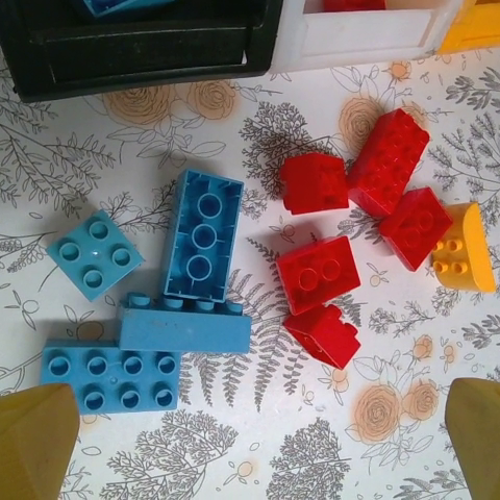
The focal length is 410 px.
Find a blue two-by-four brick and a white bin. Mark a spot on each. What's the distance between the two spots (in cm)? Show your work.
Blue two-by-four brick: pixel (202, 229), depth: about 21.1 cm
White bin: pixel (316, 39), depth: about 21.2 cm
Offset in the image plane: about 11.7 cm
Depth offset = 21.2 - 21.1 = 0.1 cm
Total distance = sqrt(offset in the image plane^2 + depth offset^2) = sqrt(11.7^2 + 0.1^2) = 11.7 cm
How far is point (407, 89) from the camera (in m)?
0.288
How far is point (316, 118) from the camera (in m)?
0.258
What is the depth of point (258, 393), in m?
0.242
